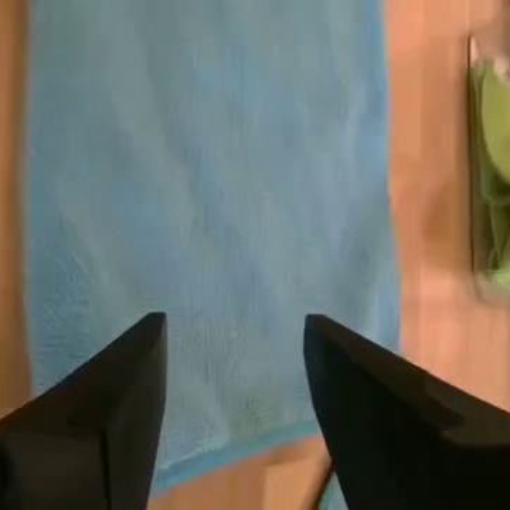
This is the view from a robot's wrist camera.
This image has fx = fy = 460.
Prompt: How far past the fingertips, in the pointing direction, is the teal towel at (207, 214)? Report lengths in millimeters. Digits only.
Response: 67

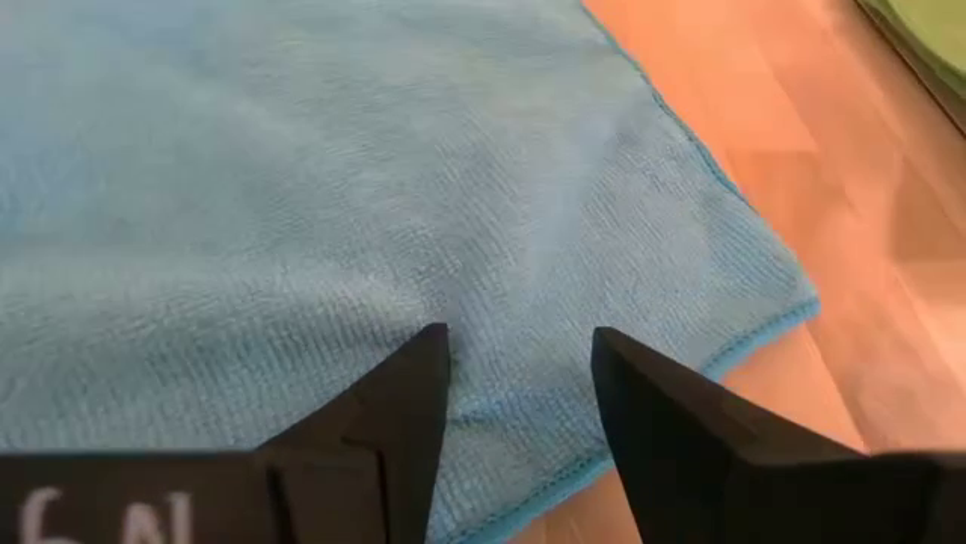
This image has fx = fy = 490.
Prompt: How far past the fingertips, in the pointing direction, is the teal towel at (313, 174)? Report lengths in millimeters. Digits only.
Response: 26

